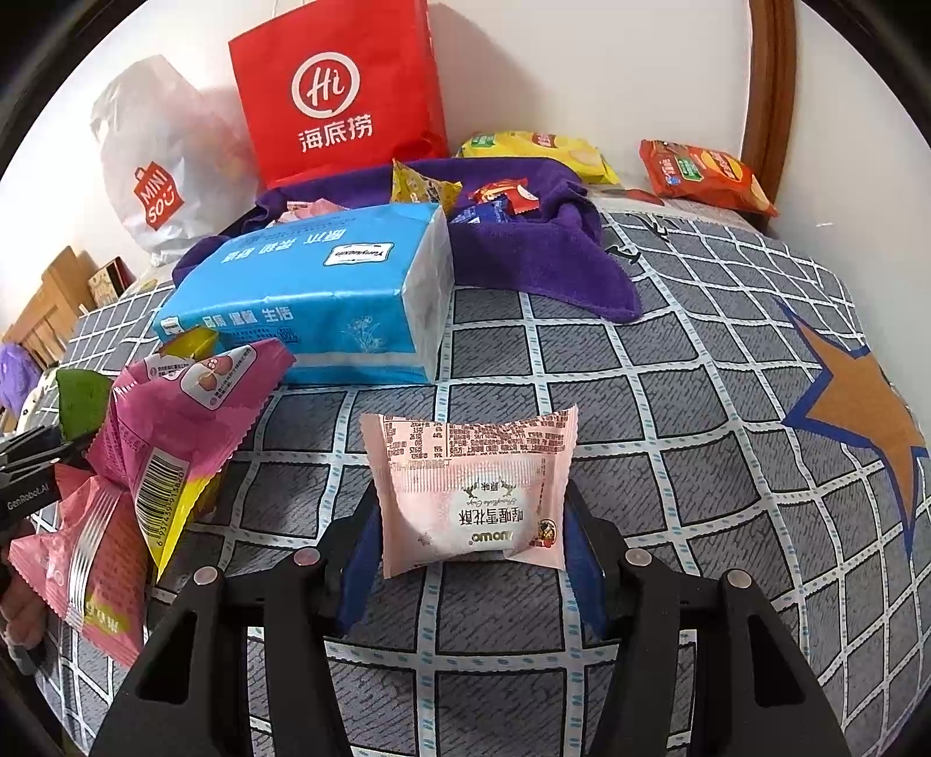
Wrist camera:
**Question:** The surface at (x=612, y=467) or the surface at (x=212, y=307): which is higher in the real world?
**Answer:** The surface at (x=212, y=307).

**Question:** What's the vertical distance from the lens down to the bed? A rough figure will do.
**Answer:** 112 millimetres.

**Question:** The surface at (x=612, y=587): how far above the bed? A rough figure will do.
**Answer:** 35 millimetres.

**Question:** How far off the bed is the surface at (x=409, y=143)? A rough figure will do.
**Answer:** 66 millimetres.

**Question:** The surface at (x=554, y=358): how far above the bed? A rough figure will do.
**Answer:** 0 millimetres.

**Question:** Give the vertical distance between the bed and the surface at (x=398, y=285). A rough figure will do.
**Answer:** 52 millimetres.

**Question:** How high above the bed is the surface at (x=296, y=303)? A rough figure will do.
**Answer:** 51 millimetres.

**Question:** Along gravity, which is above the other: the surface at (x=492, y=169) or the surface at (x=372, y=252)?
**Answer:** The surface at (x=372, y=252).

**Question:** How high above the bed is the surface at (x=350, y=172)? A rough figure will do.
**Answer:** 44 millimetres.

